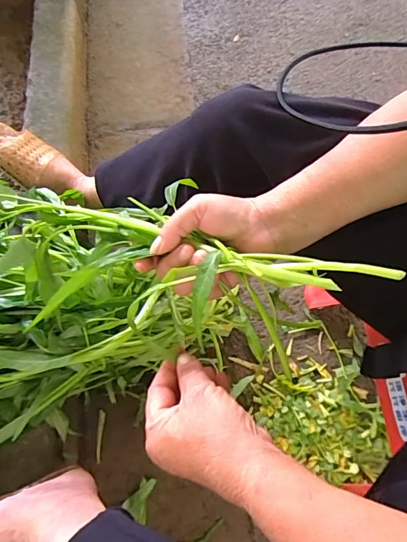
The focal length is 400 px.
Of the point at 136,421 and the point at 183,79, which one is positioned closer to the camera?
the point at 136,421

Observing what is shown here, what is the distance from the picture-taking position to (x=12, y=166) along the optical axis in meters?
0.635

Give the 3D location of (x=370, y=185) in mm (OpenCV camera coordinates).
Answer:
(138, -74, 325)

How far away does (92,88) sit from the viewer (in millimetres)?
903

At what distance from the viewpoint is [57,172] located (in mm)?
654

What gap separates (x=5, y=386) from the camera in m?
0.570

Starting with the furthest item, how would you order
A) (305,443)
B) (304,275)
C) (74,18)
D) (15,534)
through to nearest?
(74,18)
(305,443)
(15,534)
(304,275)

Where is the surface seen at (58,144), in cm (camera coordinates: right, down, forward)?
(-28.5, -25.4, 76.0)

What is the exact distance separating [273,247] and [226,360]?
17.56 inches

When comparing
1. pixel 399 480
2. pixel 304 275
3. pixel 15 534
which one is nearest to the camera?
pixel 304 275

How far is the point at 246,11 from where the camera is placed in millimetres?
992

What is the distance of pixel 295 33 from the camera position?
967mm

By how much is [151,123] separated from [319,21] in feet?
1.780

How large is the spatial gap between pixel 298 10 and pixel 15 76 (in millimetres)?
745

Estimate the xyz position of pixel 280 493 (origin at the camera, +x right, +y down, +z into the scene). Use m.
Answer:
(0.045, 0.126, 0.259)

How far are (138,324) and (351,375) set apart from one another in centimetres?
38.3

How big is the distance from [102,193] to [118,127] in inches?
13.09

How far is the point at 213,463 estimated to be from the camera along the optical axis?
0.281 metres

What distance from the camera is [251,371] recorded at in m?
0.732

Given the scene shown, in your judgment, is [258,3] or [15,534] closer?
[15,534]

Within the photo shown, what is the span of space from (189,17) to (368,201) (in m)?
0.925

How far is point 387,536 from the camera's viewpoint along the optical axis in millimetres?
241
